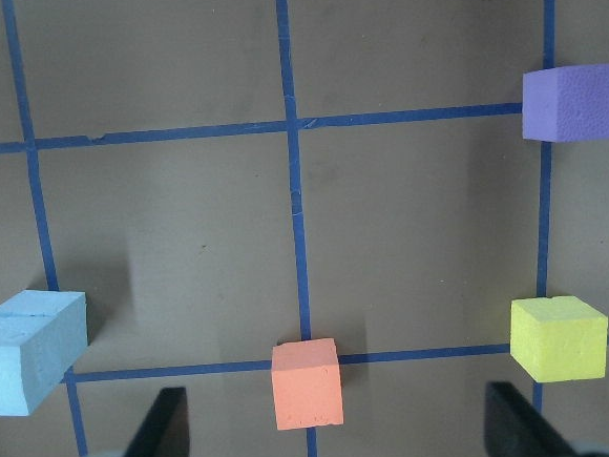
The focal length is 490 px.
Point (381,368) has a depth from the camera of 51cm.
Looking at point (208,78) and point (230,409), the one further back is point (230,409).
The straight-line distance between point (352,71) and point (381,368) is 29cm.
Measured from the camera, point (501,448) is 14cm away.
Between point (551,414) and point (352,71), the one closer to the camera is point (352,71).
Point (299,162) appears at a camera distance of 46cm.
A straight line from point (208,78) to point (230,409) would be 33cm long.
